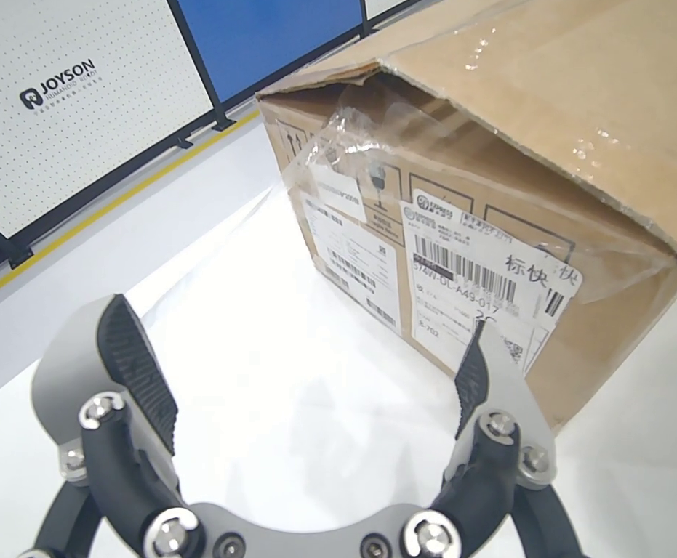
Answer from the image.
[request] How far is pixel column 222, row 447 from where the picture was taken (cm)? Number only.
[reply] 24
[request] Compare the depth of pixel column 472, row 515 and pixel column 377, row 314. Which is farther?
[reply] pixel column 377, row 314
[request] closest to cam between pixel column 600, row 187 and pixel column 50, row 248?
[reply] pixel column 600, row 187
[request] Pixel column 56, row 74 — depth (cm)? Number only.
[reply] 163
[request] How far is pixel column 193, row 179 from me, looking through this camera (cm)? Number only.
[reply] 198
